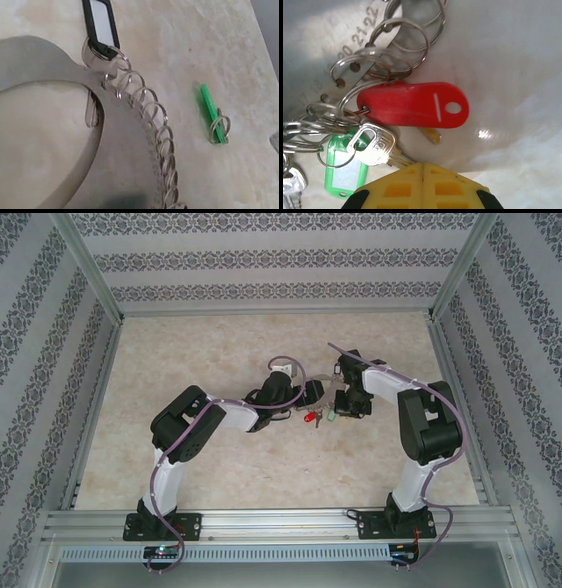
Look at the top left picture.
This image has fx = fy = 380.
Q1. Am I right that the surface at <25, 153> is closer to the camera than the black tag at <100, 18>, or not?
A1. yes

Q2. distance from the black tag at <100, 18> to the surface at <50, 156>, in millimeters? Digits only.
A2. 97

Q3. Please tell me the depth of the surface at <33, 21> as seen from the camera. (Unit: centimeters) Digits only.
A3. 17.6

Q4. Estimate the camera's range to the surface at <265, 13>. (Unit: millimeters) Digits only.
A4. 583

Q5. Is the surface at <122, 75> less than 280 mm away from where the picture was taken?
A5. yes

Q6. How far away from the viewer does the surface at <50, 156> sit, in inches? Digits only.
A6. 6.2

